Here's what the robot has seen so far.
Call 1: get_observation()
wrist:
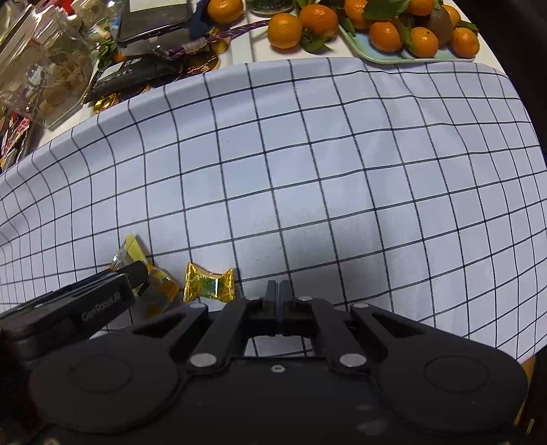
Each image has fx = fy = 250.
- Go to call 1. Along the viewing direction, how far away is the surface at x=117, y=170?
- 23.4 cm
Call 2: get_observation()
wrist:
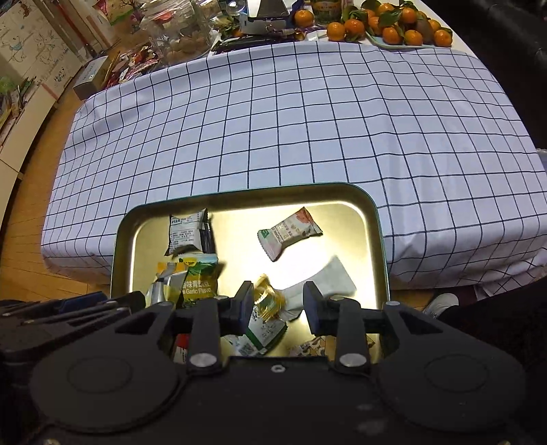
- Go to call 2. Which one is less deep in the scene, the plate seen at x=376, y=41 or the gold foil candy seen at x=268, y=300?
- the gold foil candy
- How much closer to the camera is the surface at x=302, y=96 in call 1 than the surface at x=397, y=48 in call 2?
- 14.4 cm
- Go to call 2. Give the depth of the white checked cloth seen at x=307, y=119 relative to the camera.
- 34.2 cm
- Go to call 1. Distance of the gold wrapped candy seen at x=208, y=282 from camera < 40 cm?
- yes
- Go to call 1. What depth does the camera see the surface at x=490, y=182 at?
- 20.0 cm
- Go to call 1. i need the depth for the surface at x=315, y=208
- 21.2 cm
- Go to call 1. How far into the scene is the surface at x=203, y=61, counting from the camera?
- 23.1 cm
